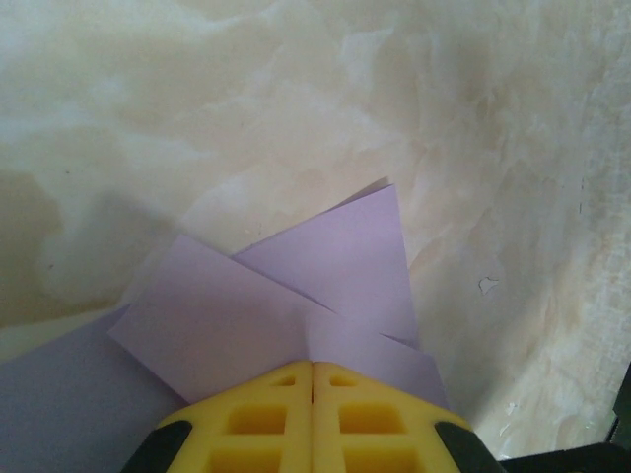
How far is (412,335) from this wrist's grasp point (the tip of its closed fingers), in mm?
43

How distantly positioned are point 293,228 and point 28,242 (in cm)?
5.0

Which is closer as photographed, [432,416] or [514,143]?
[432,416]

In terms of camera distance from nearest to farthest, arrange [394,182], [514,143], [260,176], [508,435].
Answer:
[260,176] < [394,182] < [514,143] < [508,435]

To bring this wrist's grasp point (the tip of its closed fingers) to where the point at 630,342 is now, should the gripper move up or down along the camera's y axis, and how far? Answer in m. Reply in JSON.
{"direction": "down", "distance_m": 0.058}

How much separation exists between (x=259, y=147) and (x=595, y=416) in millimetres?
342

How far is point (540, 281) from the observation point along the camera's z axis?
19.2 cm

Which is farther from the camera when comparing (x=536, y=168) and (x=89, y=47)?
(x=536, y=168)

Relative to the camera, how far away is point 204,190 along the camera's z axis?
2.92 inches

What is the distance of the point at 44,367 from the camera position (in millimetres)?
60

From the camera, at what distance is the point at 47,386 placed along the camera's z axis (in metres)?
0.060

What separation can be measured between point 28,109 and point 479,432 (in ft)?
0.610

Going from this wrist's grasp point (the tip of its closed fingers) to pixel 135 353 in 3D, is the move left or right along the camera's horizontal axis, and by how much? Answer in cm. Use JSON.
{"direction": "left", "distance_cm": 3.2}

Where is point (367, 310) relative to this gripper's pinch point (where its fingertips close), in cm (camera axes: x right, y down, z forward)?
(1.5, -1.5, 1.4)

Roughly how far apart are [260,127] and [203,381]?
0.053 meters

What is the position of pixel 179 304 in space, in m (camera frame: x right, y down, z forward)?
(-0.024, 0.012, 0.073)

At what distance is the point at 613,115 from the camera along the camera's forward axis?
247 mm

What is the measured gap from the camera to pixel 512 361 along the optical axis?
0.585 feet

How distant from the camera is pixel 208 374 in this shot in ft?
0.255

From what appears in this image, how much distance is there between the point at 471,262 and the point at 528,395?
0.103 m

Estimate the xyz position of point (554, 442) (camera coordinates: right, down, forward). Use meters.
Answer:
(0.148, 0.123, 0.231)

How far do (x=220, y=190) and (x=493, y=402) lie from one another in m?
0.158

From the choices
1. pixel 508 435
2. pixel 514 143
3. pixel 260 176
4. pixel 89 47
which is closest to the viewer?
pixel 89 47

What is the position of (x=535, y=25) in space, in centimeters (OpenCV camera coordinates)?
(9.5, -9.0, 16.0)

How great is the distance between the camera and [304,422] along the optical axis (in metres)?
0.065

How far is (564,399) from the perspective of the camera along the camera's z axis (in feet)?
0.776
